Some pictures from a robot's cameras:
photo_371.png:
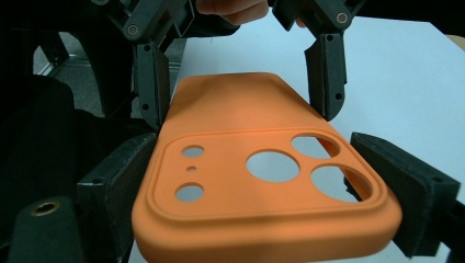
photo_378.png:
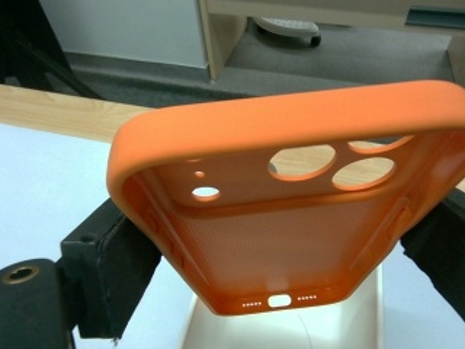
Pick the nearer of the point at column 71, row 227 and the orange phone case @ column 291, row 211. the orange phone case @ column 291, row 211
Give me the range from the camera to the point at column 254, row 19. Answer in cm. 169.4 centimeters
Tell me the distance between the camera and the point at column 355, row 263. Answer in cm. 13.2 centimeters
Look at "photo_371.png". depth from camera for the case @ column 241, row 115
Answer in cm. 10.2 centimeters
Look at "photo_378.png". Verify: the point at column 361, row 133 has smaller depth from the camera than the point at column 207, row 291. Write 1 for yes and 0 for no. 1
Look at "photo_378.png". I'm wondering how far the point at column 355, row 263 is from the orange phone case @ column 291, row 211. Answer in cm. 7.0 centimeters
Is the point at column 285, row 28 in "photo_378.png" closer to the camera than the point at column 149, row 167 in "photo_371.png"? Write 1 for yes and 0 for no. 0
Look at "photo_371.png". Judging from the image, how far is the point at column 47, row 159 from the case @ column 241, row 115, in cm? 22.7 centimeters
